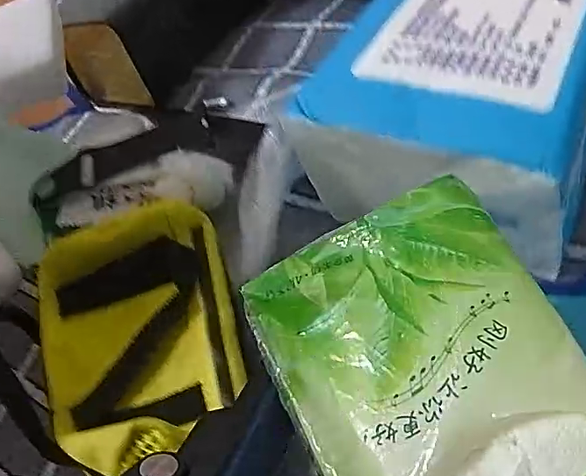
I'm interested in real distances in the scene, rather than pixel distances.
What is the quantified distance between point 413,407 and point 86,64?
28.3 centimetres

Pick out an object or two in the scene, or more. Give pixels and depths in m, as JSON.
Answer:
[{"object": "blue tissue box", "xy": [469, 82], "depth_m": 0.146}, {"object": "green tissue pack", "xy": [443, 380], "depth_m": 0.091}, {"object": "yellow strapped pouch", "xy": [135, 319], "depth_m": 0.184}]

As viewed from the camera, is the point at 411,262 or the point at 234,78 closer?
the point at 411,262

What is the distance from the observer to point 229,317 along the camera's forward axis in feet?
0.58

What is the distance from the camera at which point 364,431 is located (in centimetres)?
9.2

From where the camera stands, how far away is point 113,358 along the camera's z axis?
0.18 m

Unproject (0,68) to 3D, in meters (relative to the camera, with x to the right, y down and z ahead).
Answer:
(-0.144, -0.075, 0.221)

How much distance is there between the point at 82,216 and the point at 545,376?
7.64 inches

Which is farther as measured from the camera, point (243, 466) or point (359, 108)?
point (359, 108)

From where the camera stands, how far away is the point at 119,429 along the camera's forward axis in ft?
0.51

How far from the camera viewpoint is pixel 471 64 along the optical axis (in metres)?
0.15

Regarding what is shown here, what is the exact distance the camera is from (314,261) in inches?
4.39

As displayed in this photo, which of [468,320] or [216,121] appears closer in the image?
[468,320]

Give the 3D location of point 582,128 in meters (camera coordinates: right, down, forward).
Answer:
(0.082, -0.032, 0.137)

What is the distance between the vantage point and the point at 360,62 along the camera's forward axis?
0.17m

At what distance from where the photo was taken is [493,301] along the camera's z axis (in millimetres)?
95

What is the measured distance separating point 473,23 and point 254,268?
11.1 centimetres

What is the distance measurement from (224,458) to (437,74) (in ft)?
0.40
